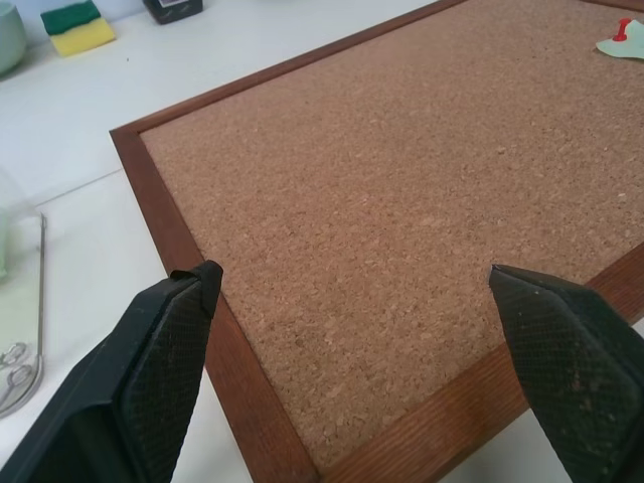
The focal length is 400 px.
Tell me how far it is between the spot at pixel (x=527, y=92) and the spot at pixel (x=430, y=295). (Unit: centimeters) approx. 17.6 centimeters
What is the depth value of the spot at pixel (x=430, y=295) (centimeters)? approx. 15.3 centimeters
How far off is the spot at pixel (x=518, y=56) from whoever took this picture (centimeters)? approx. 28.7 centimeters
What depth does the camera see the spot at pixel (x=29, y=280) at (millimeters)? approx. 208 millimeters
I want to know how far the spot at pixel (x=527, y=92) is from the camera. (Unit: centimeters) approx. 25.0 centimeters
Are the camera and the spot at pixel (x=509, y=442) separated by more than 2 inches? yes
